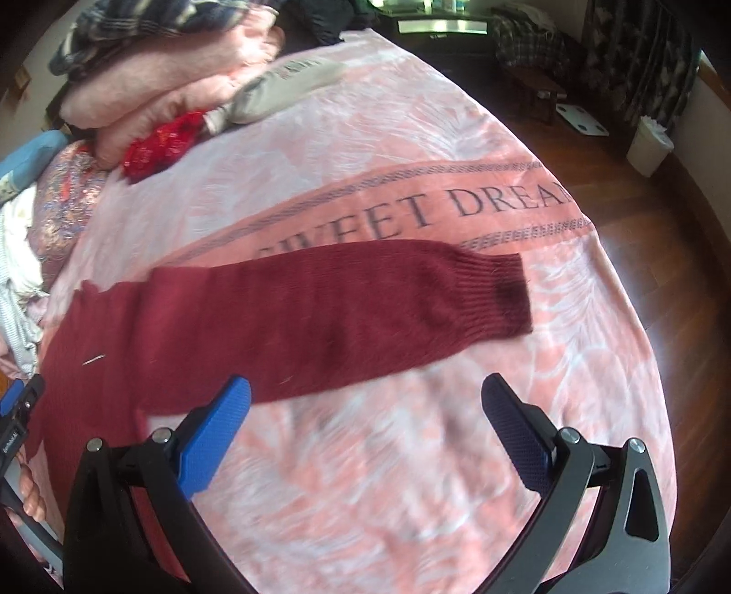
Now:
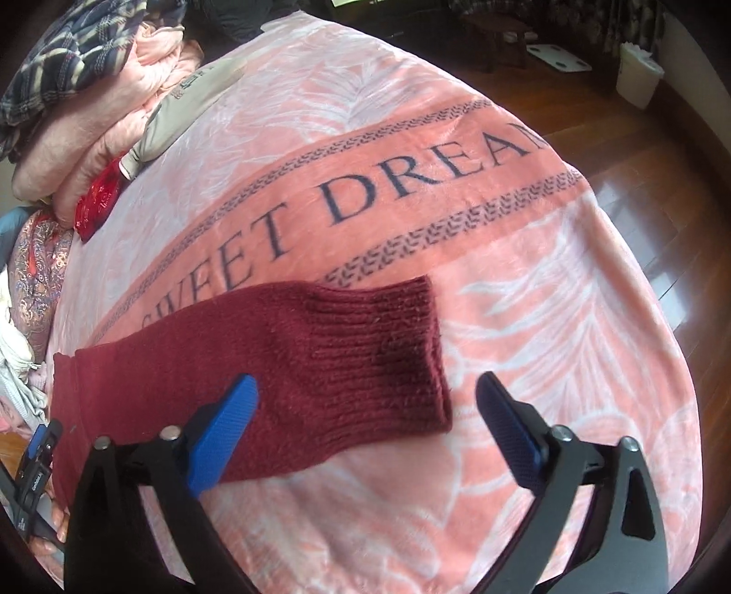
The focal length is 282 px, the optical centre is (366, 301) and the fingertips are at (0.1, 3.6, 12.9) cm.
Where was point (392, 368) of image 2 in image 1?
[505, 294]
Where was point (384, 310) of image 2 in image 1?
[499, 266]
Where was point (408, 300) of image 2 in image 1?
[511, 263]
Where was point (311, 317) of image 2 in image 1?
[454, 263]
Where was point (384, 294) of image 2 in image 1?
[498, 258]
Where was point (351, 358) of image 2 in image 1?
[481, 288]
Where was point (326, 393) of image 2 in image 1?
[467, 306]
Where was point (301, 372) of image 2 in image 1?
[449, 294]
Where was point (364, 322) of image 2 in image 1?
[487, 270]
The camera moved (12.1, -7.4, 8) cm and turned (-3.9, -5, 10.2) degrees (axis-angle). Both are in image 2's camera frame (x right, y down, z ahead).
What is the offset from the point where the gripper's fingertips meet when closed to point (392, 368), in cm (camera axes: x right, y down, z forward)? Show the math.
Same point in image 1: (505, 294)
Lens distortion: too large to triangulate
Depth: about 13.0 cm
Right of the camera = (x - centre x) * depth / focal length = (392 - 366) * 13.0 / 282 = 1.2 cm
Down from the camera = (y - centre y) * depth / focal length = (368 - 301) * 13.0 / 282 = 3.1 cm
Offset = (right, down, depth) - fingertips = (1.2, 3.1, 13.0) - (0.1, 3.6, 12.9) = (1.1, -0.5, 0.1) cm
Would the fingertips close on that exact spot? yes
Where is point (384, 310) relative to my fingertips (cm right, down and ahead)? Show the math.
Same point in image 1: (499, 266)
Lens distortion: too large to triangulate
Depth: about 14.0 cm
Right of the camera = (x - centre x) * depth / focal length = (384 - 366) * 14.0 / 282 = 0.9 cm
Down from the camera = (y - centre y) * depth / focal length = (310 - 301) * 14.0 / 282 = 0.4 cm
Offset = (right, down, depth) - fingertips = (0.9, 0.4, 14.0) - (0.1, 3.6, 12.9) = (0.8, -3.2, 1.1) cm
Would the fingertips close on that exact spot? no
